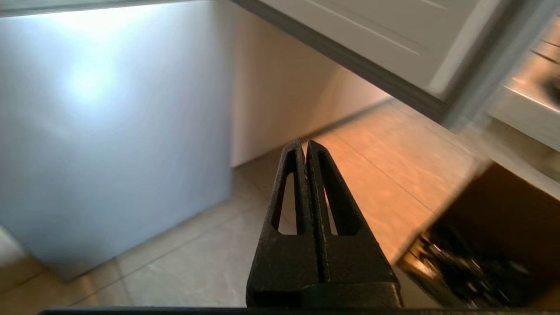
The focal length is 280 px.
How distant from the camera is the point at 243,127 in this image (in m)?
1.05

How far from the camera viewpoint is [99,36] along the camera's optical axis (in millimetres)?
521

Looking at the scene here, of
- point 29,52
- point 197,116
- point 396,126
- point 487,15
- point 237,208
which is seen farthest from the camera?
point 396,126

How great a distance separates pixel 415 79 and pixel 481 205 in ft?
2.86

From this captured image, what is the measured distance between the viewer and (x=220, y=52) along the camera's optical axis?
701 mm

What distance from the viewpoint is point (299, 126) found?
130.1 cm

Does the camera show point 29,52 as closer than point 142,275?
Yes

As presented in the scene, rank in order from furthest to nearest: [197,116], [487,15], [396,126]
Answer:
[396,126] > [197,116] > [487,15]

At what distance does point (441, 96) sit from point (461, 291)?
97.2 centimetres

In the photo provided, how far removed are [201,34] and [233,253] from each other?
728 mm

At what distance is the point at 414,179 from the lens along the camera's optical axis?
1.39 m

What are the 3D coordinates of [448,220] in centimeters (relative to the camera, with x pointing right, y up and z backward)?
(65.6, -24.2, -108.9)

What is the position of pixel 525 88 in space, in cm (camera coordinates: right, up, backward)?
(33.7, 9.6, -38.2)

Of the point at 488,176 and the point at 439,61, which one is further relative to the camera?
the point at 488,176

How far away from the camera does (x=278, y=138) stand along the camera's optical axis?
1250 millimetres

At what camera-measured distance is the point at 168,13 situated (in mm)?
569

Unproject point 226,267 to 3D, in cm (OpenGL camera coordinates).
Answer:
(-18.6, -37.7, -98.1)

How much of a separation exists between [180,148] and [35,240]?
422 mm

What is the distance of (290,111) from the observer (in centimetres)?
117.7

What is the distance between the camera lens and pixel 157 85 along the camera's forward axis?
0.65 meters

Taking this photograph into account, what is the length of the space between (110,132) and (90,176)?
0.441 ft

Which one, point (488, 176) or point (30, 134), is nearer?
point (30, 134)

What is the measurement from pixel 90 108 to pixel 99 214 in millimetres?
334
